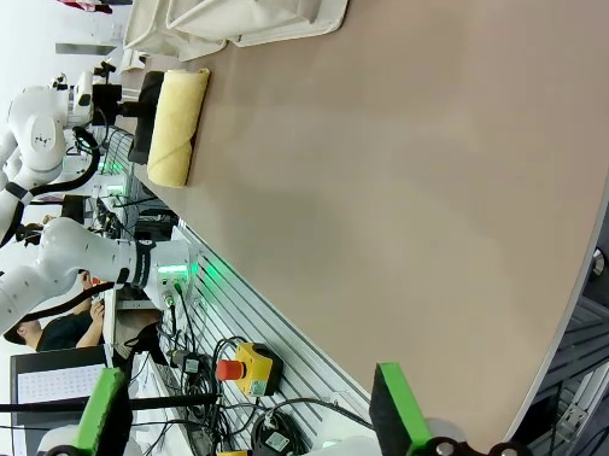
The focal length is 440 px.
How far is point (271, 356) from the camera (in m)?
0.770
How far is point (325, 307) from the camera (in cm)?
42.3
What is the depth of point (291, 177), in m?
0.482
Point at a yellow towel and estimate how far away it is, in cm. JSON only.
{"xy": [179, 104], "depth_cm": 71.6}
